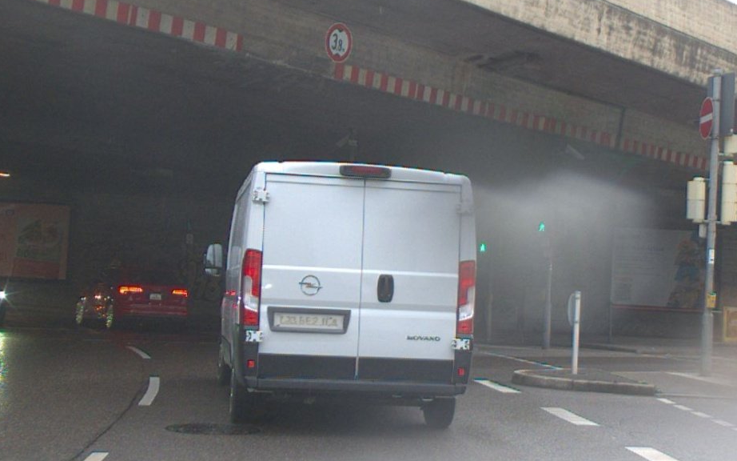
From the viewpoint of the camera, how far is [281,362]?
1040 cm

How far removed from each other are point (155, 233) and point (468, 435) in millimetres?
36721

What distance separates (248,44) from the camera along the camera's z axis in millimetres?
19237

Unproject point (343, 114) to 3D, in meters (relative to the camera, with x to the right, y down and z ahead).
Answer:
(-0.49, -2.15, 25.22)

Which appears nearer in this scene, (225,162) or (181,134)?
(181,134)

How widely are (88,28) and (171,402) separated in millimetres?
7192

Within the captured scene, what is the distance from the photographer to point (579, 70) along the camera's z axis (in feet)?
78.4

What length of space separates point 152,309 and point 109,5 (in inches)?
465

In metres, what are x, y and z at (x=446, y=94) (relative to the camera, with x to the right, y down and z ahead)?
(1.37, -2.27, 22.66)

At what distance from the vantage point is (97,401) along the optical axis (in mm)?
12659

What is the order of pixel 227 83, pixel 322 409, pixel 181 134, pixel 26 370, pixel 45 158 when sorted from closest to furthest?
pixel 322 409
pixel 26 370
pixel 227 83
pixel 181 134
pixel 45 158

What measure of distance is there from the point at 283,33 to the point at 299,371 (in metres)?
10.3

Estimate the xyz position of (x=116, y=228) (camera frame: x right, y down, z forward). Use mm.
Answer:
(-9004, -69, 46684)

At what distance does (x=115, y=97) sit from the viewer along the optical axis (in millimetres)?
25234

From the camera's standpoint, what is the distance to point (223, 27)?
19.0m

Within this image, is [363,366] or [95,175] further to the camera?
[95,175]

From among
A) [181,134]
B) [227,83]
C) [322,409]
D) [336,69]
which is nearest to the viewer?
[322,409]

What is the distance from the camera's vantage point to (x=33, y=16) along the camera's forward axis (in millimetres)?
17658

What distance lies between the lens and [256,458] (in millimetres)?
9858

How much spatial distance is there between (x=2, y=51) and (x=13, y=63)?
86cm

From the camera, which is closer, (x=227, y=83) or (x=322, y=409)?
(x=322, y=409)

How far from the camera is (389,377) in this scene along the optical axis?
34.7 ft

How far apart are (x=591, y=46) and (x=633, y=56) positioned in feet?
4.12
